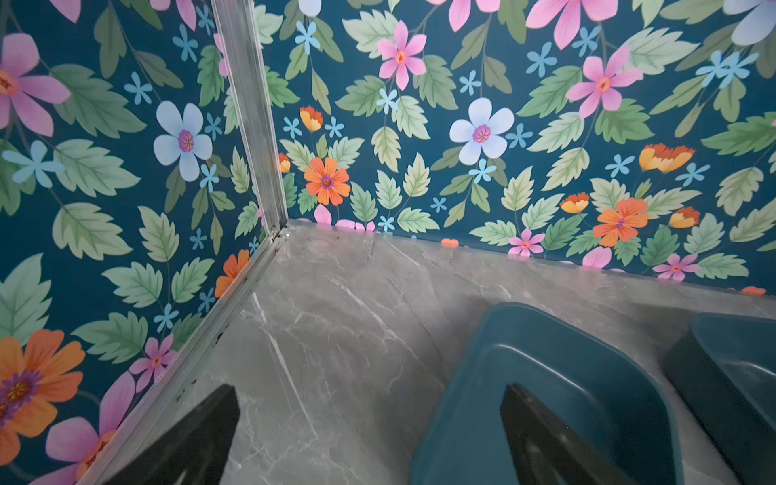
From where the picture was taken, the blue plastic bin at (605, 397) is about two hundred eighty-six millimetres away.
